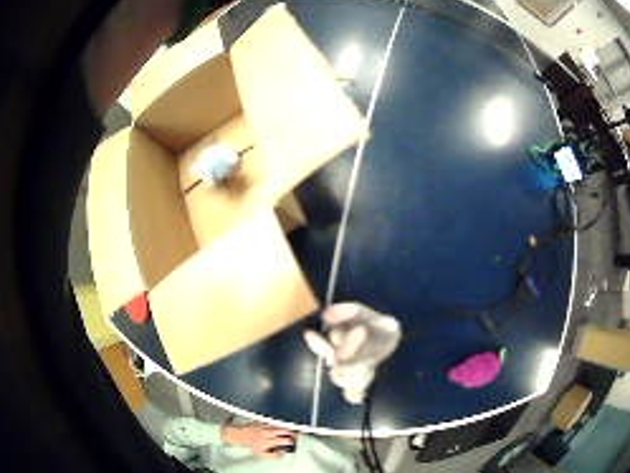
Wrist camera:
viewer distance to point <497, 279> (millimeters) = 278
distance camera to point <459, 264> (millimeters) = 299
point <395, 264> observed depth (millimeters) = 325
point <464, 216> camera range (millimeters) = 301
point <383, 271> range from camera (millimeters) = 328
